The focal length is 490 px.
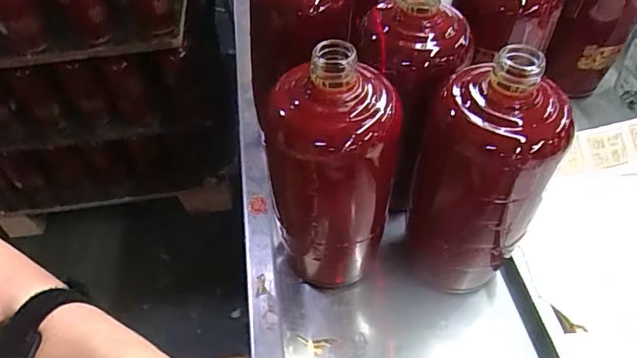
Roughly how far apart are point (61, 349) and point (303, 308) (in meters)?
0.171

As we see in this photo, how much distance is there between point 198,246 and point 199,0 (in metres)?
0.692

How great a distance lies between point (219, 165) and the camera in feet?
3.956

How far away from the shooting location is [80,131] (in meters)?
1.062

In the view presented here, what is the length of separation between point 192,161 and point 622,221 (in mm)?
973

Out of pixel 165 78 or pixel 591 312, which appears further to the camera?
pixel 165 78

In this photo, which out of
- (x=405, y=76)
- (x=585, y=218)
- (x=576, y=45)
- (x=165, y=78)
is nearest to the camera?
(x=405, y=76)

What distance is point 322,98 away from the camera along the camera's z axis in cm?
26.9

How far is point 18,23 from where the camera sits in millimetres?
874

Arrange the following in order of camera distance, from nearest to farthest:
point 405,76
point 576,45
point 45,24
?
1. point 405,76
2. point 576,45
3. point 45,24

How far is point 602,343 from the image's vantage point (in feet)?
1.136

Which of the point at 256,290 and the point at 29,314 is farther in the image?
the point at 256,290

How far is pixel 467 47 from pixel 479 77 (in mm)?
56

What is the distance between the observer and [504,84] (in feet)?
0.861

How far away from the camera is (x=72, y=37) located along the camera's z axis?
87.9 centimetres

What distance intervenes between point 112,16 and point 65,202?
0.507m

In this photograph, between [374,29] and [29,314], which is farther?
[374,29]

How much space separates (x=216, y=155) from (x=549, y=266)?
93.4cm

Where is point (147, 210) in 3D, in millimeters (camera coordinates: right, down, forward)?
(-427, 78, 1223)

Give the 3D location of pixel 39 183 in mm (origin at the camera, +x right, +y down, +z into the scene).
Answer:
(-681, 11, 1194)

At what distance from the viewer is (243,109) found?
51.9cm

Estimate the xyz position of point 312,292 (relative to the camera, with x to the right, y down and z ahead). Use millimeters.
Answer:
(-5, 89, 382)

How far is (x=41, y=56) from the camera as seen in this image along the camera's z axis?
0.898 metres
